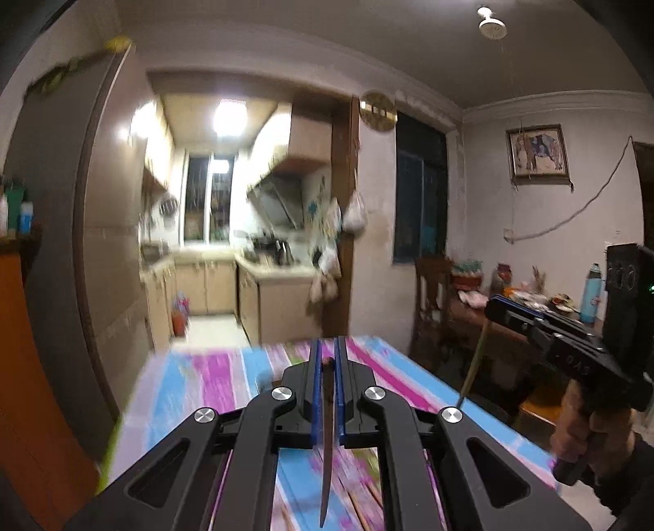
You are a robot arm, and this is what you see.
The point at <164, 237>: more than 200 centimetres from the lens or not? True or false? true
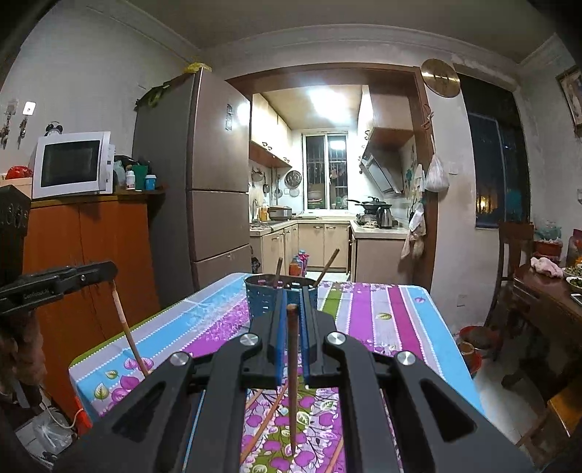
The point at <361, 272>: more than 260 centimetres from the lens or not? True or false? false
